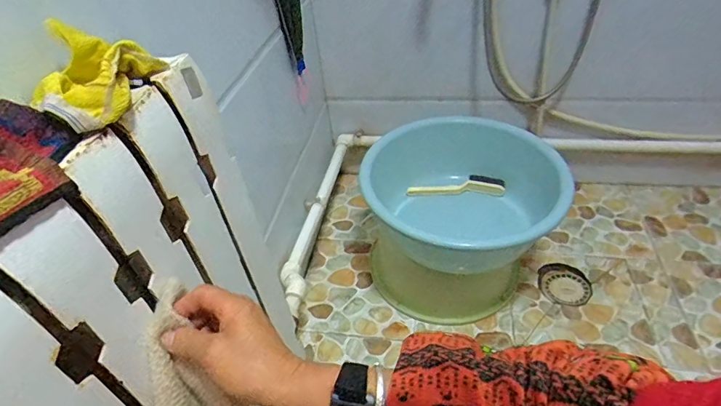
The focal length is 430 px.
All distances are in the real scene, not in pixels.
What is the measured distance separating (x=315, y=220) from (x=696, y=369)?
2.864 ft

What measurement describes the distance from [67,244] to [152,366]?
5.36 inches

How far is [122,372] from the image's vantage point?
1.152 feet

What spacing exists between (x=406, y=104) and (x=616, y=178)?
2.254ft

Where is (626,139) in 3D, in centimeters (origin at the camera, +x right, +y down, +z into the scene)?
(76.5, -18.3, 124.9)

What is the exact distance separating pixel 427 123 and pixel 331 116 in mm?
315

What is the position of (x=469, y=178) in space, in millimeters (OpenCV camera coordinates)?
(272, -61, 1087)

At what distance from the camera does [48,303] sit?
0.285 m

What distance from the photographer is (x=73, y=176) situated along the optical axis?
307mm

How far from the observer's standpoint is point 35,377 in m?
0.279

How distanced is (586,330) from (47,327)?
1024 millimetres

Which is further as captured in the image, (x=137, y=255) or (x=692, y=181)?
(x=692, y=181)

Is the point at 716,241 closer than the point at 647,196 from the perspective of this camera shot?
Yes

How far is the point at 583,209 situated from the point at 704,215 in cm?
32.7

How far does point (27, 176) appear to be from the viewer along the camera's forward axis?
0.285m

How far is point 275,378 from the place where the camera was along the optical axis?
35.4 cm

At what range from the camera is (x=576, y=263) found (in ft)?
3.700

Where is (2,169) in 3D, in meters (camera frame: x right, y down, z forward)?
(-0.237, -0.022, 0.288)

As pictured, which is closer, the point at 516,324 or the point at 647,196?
the point at 516,324

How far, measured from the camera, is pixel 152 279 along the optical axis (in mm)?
387

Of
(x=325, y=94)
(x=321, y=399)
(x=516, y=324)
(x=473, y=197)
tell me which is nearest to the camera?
(x=321, y=399)

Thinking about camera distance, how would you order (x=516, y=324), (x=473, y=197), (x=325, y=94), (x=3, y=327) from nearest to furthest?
(x=3, y=327) → (x=516, y=324) → (x=473, y=197) → (x=325, y=94)

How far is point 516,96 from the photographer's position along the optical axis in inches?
45.22
